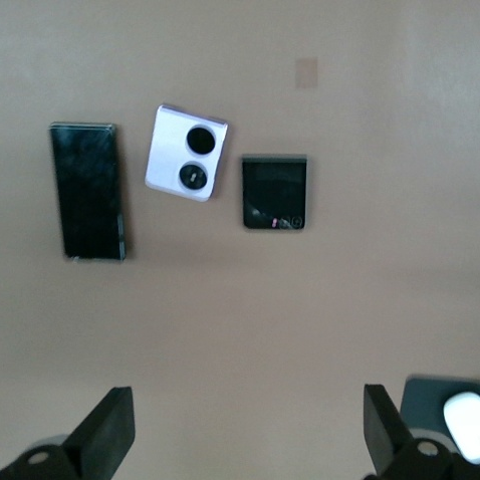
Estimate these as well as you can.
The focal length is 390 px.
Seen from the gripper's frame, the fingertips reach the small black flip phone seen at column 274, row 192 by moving one centimetre right, ten centimetres up and twenty-eight centimetres forward.
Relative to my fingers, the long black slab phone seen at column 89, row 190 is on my left.
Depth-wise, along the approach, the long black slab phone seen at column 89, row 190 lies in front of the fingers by twenty-eight centimetres.
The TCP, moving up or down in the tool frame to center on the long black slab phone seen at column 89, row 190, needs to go ten centimetres up.
